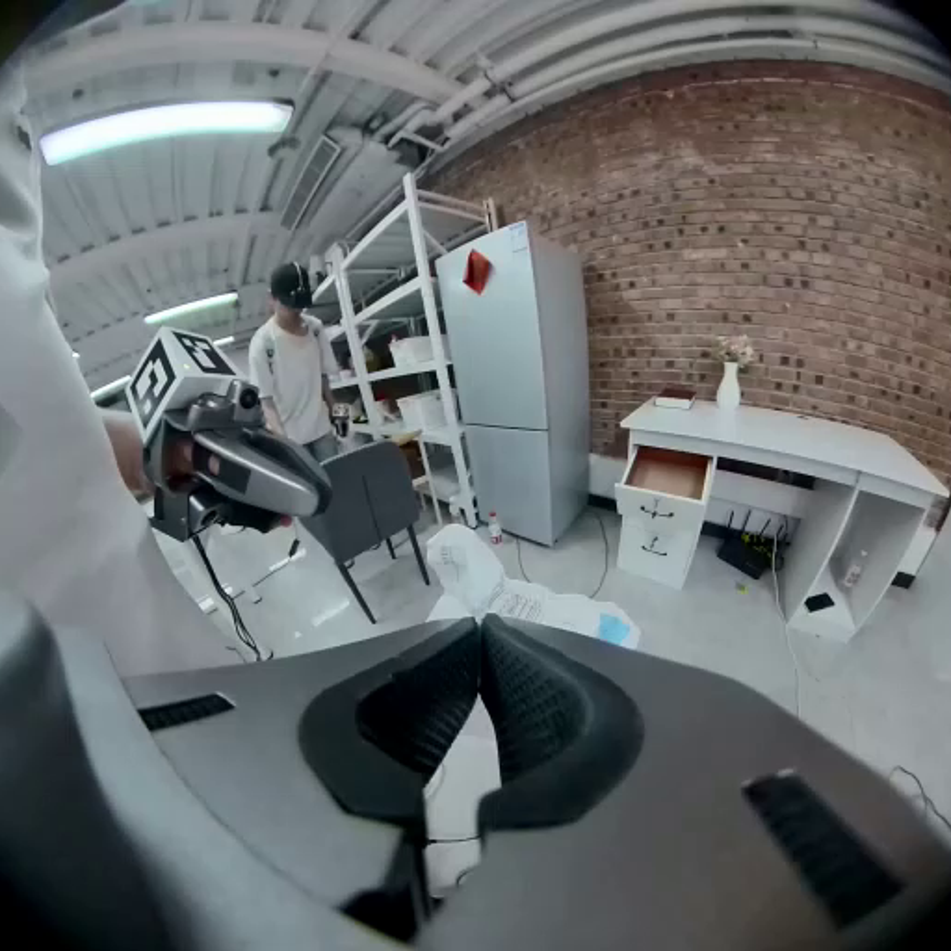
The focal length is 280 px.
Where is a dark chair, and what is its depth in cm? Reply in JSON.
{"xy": [368, 496], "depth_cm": 105.8}
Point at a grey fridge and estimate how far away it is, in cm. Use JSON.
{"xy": [515, 370], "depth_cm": 130.9}
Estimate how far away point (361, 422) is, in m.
2.838
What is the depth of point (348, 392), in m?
3.172
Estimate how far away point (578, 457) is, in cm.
171.9
